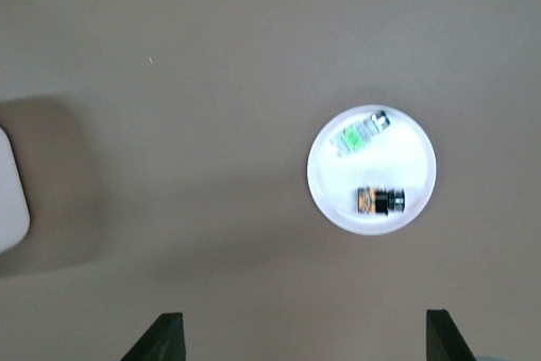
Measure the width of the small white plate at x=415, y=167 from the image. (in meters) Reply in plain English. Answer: The small white plate at x=415, y=167 is approximately 0.184 meters in width.
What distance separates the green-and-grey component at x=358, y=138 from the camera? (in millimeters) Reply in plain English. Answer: From where the picture was taken, the green-and-grey component at x=358, y=138 is about 569 millimeters away.
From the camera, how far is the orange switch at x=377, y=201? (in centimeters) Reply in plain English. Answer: The orange switch at x=377, y=201 appears at a camera distance of 60.1 centimeters.
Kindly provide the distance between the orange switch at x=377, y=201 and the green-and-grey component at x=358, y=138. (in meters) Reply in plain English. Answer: The orange switch at x=377, y=201 and the green-and-grey component at x=358, y=138 sit about 0.099 meters from each other.
